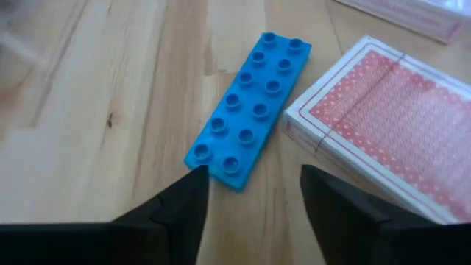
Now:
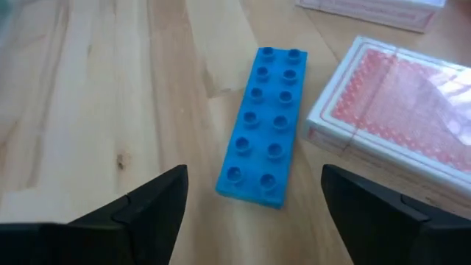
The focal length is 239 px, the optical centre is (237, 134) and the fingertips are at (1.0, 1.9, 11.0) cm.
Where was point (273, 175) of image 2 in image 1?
[238, 159]
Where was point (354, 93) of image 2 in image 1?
[340, 94]
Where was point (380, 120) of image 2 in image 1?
[358, 126]
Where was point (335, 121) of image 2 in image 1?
[312, 118]
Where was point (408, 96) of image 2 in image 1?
[396, 107]
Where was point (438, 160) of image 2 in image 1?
[404, 179]
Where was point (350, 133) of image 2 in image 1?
[323, 134]
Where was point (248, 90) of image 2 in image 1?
[239, 74]
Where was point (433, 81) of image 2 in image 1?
[430, 96]
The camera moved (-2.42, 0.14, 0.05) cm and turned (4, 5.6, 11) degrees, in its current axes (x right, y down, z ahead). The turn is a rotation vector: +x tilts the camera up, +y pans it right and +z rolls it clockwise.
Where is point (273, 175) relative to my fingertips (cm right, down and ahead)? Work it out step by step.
Match in image 1: (238, 159)
Lens distortion: small
Without the rotation = (238, 159) rotated by (-4, -5.6, -11) degrees = (221, 178)
Shift in x = 221 - 273 = -52 px
Pixels from centre = 221 - 237 = -16 px
Depth = (focal length * move right - pixels from centre * move ahead) / shift = (239 * (-2.42) - (-16) * 0.05) / (-52) = (-578.38 - (-0.8)) / (-52) = -577.58 / (-52) = 11.1 cm
Right of the camera = (x - centre x) * depth / focal length = (273 - 237) * 11.1 / 239 = 1.7 cm
Down from the camera = (y - centre y) * depth / focal length = (175 - 134) * 11.1 / 239 = 1.9 cm
From the fingertips = (right, down, depth) - fingertips = (1.7, 1.9, 11.1) - (1.0, 1.9, 11.0) = (0.7, 0.0, 0.1) cm
Between the fingers? yes
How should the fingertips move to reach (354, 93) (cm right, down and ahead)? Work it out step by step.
Match in image 1: (340, 94)
Lens distortion: small
Without the rotation = (340, 94) rotated by (-4, -5.6, -11) degrees = (305, 96)
Shift in x = 305 - 354 = -49 px
Pixels from centre = 305 - 237 = 68 px
Depth = (focal length * move right - pixels from centre * move ahead) / shift = (239 * (-2.42) - 68 * 0.05) / (-49) = (-578.38 - 3.4) / (-49) = -581.78 / (-49) = 11.9 cm
Right of the camera = (x - centre x) * depth / focal length = (354 - 237) * 11.9 / 239 = 5.8 cm
Down from the camera = (y - centre y) * depth / focal length = (93 - 134) * 11.9 / 239 = -2.0 cm
From the fingertips = (right, down, depth) - fingertips = (5.8, -2.0, 11.9) - (1.0, 1.9, 11.0) = (4.8, -3.9, 0.9) cm
Between the fingers? no
